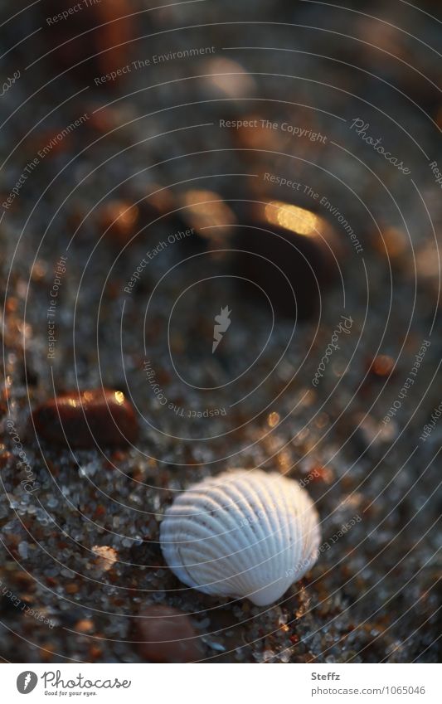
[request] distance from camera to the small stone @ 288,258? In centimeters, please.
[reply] 16.3 centimeters
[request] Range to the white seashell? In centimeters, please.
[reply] 14.3 centimeters
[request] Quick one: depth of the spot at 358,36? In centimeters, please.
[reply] 19.0 centimeters
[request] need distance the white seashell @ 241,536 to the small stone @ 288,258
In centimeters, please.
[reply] 4.3 centimeters
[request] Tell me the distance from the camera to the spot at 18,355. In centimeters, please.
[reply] 15.1 centimeters
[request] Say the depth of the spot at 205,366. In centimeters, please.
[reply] 16.3 centimeters
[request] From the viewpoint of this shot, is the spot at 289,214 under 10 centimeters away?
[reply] No
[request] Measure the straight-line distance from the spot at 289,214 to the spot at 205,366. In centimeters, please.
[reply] 2.6 centimeters
